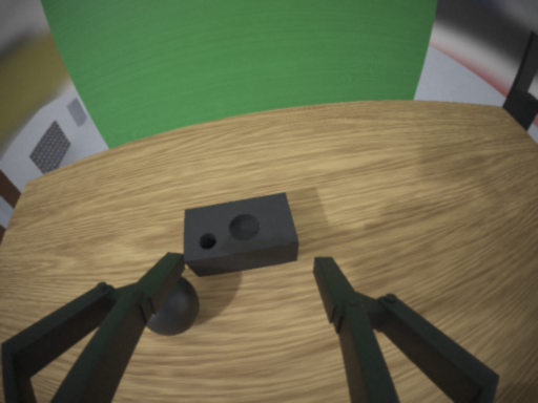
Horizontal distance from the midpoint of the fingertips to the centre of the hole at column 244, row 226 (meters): 0.04 meters
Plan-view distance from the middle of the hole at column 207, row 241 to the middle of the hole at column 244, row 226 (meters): 0.03 meters
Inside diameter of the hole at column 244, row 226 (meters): 0.02 meters
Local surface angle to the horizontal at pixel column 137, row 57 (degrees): 90 degrees
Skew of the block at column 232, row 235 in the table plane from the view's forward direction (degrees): 85 degrees
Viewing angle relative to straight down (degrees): 37 degrees
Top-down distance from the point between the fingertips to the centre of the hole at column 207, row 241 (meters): 0.04 meters
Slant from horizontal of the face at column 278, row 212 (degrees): 0 degrees
